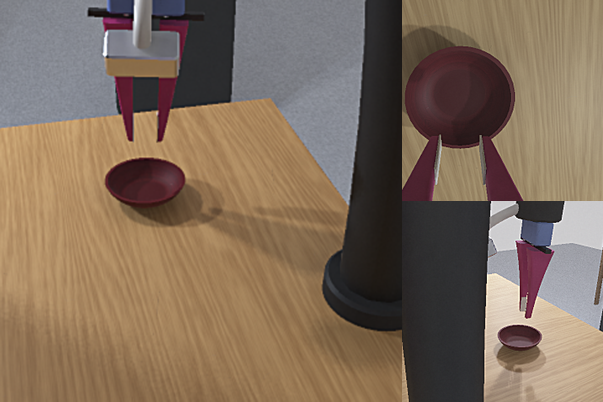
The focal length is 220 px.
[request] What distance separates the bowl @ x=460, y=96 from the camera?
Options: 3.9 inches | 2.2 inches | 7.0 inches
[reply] 7.0 inches
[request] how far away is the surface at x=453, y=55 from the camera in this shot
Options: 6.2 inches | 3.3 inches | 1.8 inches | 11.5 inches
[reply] 6.2 inches
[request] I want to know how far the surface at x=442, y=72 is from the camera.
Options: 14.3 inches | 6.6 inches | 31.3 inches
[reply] 6.6 inches
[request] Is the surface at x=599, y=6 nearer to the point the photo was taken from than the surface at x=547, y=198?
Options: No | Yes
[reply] Yes
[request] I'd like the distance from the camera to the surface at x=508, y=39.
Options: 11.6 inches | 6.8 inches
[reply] 6.8 inches
